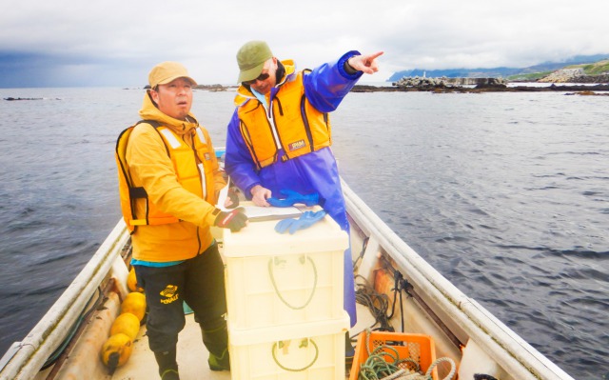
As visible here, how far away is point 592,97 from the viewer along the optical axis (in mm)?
56906

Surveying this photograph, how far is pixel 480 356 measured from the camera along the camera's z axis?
2.59 m

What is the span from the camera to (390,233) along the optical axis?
4277mm

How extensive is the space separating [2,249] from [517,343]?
12.6 meters

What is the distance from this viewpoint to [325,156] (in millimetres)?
2854

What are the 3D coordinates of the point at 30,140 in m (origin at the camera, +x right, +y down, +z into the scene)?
(-21.89, -3.96, 28.78)

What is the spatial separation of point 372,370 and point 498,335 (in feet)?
2.94

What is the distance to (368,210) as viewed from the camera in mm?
5250

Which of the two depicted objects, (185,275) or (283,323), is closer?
(283,323)

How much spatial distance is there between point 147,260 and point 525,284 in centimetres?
800

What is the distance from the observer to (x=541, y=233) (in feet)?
32.1

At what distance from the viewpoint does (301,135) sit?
9.11ft

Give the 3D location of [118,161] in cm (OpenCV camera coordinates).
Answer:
(-119, -18, 231)

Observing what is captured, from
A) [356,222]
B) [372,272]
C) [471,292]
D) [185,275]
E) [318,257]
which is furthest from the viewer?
[471,292]

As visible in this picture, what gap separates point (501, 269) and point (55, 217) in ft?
45.6

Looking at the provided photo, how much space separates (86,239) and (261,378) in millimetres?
10816

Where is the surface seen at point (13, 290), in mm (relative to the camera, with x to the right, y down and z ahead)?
(-6698, 2302, 8289)

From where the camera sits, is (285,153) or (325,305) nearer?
(325,305)

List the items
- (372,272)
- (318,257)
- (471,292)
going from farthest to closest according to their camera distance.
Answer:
(471,292) → (372,272) → (318,257)

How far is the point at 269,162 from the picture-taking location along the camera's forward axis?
2.94 m

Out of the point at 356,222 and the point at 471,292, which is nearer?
the point at 356,222

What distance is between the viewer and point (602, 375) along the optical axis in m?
5.37

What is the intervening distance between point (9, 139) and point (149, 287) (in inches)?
1389
